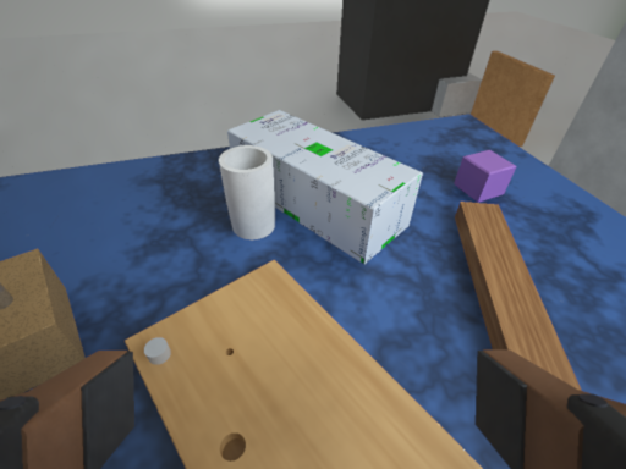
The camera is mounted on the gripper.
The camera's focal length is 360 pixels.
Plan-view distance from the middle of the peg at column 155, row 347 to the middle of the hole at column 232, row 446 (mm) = 61
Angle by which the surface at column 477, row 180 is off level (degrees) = 90
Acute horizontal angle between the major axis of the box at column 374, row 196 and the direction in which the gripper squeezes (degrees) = 44
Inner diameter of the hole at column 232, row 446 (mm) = 11
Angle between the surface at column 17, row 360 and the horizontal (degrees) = 90
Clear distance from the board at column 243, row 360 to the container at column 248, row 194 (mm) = 36
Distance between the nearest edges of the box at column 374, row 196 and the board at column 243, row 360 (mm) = 48
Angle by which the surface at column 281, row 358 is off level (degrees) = 0
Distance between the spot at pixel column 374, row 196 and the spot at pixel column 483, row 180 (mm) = 123
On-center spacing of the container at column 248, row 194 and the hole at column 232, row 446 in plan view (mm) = 159
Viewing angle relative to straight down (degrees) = 48
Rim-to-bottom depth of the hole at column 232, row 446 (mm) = 7
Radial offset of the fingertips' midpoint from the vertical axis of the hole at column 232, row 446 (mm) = 31
